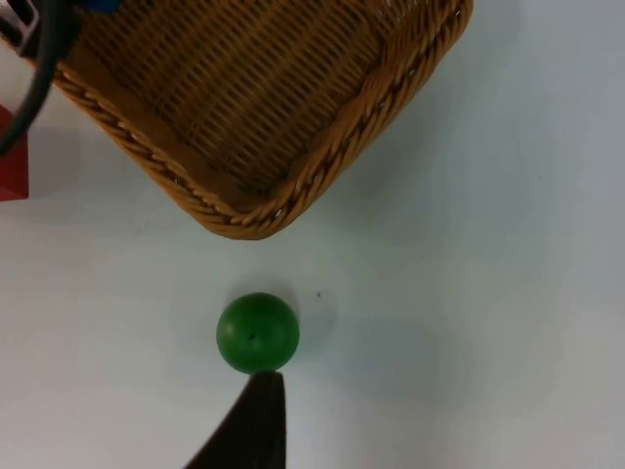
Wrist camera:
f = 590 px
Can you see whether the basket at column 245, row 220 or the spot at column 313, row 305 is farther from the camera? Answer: the spot at column 313, row 305
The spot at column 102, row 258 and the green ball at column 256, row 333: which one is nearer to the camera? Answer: the green ball at column 256, row 333
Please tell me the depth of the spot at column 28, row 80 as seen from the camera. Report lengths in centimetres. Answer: around 36.2 centimeters
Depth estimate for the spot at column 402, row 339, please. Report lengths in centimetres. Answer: around 33.6 centimeters
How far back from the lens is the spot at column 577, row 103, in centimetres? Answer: around 35.1 centimeters
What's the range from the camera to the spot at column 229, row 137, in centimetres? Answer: around 34.0 centimeters
